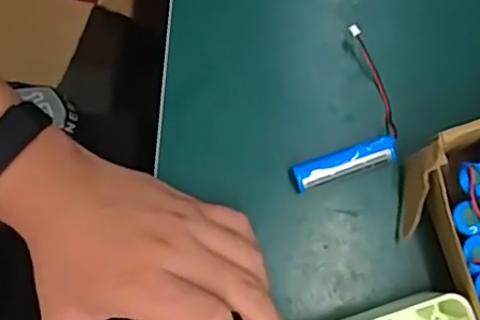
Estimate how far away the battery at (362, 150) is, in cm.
42.7
